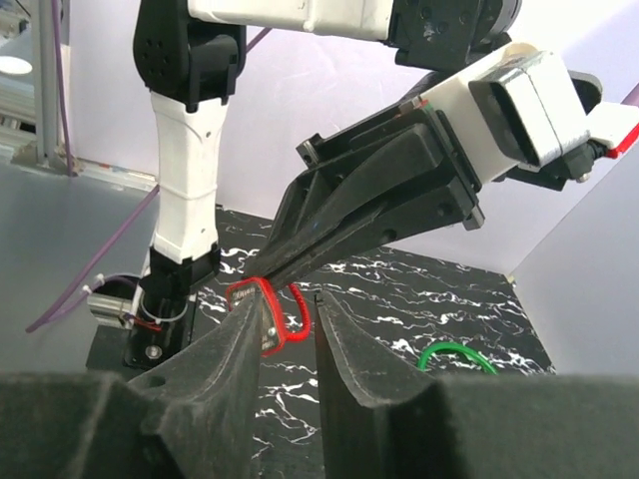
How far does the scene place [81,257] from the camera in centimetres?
62.8

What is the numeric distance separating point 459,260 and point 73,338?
2.635 ft

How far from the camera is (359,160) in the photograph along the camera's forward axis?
0.788 ft

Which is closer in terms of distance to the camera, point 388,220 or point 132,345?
point 388,220

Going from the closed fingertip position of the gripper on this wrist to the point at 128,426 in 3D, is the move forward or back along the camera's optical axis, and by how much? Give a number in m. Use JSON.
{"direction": "back", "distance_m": 0.105}

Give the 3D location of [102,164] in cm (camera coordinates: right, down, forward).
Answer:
(-41.3, -14.3, 79.6)

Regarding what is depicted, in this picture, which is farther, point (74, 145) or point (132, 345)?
point (74, 145)

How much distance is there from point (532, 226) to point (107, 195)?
88.3 cm

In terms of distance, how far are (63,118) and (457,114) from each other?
68.6 centimetres

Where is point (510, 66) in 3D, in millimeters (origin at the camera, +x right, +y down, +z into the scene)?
(78, -71, 181)

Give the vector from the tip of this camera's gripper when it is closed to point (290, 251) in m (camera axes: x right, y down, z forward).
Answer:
(-0.005, -0.014, 0.082)

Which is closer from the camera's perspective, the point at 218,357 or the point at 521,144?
the point at 218,357

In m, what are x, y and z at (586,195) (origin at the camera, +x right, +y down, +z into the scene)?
(0.554, -0.092, 0.930)

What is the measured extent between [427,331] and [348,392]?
2.500 ft

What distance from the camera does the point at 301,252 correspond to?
23.4 centimetres

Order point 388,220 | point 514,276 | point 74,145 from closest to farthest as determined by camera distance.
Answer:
1. point 388,220
2. point 74,145
3. point 514,276

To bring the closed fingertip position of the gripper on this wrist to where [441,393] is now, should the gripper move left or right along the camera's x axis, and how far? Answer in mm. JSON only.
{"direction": "right", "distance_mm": 22}

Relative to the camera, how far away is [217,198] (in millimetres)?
885

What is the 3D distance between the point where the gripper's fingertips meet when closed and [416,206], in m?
0.10

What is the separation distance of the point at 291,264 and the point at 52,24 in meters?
0.61

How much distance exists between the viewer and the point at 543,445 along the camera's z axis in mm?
32

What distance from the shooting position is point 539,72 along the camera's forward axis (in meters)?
0.17

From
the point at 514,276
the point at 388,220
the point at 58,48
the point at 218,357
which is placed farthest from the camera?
the point at 514,276

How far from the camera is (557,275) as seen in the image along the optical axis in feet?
3.11

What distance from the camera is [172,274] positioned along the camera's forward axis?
1.679ft

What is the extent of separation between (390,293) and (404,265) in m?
0.10

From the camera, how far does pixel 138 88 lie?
0.71 meters
